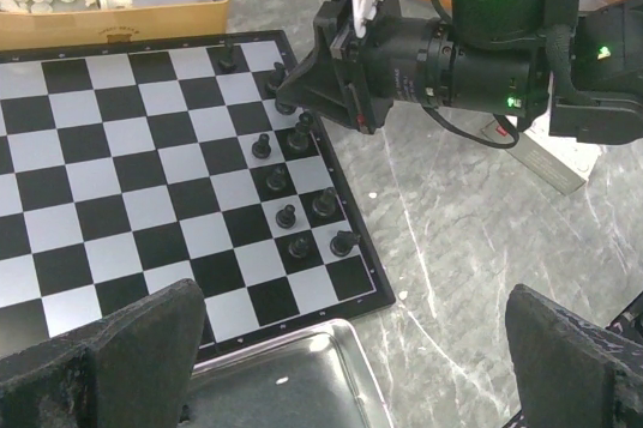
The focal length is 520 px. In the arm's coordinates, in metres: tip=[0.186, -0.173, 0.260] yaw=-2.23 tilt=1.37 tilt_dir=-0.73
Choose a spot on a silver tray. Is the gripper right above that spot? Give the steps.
Silver tray: at (288, 420)
Spot straight below the gripper: (248, 406)
Offset right in the image ≈ 0.030 m
Offset up in the image ≈ -0.007 m
Image right, in the arm's axes = (cos(yaw), sin(yaw)) = (cos(-2.23), sin(-2.23)) = (-0.612, -0.790)
Image up, in the arm's axes = (-sin(yaw), cos(yaw)) = (0.790, -0.612)
Move = offset right · image right + offset up · image up = 0.030 · (-0.612, -0.790) + (-0.007) · (0.790, -0.612) = (-0.024, -0.019) m
Target = tip + move = (0.186, -0.173) + (-0.024, -0.019) = (0.162, -0.192) m
Distance to move = √((-0.024)² + (-0.019)²) = 0.031 m
Lined up (within 0.02 m)? 0.031 ≥ 0.02, so no
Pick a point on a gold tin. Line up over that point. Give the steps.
Gold tin: at (96, 26)
Spot straight below the gripper: (248, 406)
Offset right in the image ≈ -0.157 m
Offset up in the image ≈ 0.274 m
Image right, in the arm's axes = (cos(yaw), sin(yaw)) = (cos(-2.23), sin(-2.23)) = (-0.612, -0.790)
Image up, in the arm's axes = (-sin(yaw), cos(yaw)) = (0.790, -0.612)
Move = offset right · image right + offset up · image up = -0.157 · (-0.612, -0.790) + 0.274 · (0.790, -0.612) = (0.313, -0.044) m
Target = tip + move = (0.186, -0.173) + (0.313, -0.044) = (0.499, -0.217) m
Distance to move = √(0.313² + (-0.044)²) = 0.316 m
Already lined up (within 0.02 m)? 0.316 ≥ 0.02, so no
